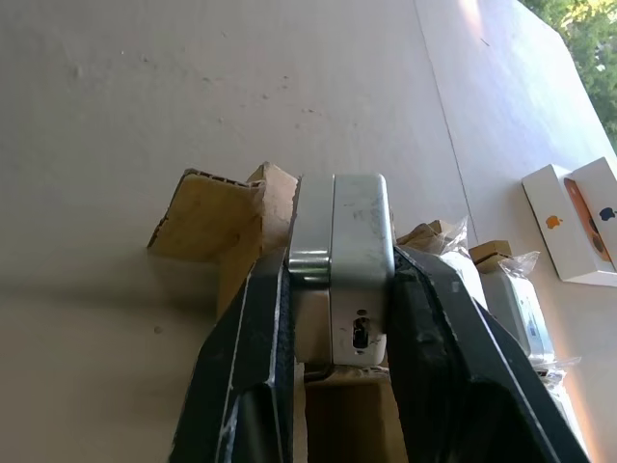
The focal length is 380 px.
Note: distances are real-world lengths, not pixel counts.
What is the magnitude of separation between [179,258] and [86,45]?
0.302 ft

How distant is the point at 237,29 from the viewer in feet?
0.644

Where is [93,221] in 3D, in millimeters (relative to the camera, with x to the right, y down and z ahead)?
(-66, -1, 120)

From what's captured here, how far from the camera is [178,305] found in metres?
0.123

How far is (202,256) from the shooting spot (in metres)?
0.129

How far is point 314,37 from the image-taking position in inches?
9.01

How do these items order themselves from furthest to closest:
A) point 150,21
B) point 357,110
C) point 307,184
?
point 357,110 > point 150,21 > point 307,184

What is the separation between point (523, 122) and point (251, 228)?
34.6cm

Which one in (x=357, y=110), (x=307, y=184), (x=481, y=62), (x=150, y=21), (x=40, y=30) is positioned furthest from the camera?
(x=481, y=62)

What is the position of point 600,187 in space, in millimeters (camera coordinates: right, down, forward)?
(221, -28, 283)

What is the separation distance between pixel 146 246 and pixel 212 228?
2.8 cm

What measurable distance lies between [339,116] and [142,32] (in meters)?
0.103

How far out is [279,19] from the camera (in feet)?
0.716

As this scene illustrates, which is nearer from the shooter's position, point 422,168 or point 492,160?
point 422,168

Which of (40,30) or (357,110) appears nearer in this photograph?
(40,30)

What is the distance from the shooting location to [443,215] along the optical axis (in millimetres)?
223

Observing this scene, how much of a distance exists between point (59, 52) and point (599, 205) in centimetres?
34.4

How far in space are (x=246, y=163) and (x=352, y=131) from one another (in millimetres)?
73

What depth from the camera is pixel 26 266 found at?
106mm

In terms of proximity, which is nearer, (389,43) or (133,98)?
(133,98)

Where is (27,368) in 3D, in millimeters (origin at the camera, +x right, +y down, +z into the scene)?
(-71, 37, 97)

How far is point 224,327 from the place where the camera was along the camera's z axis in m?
0.067

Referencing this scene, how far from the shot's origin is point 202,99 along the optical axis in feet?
0.543
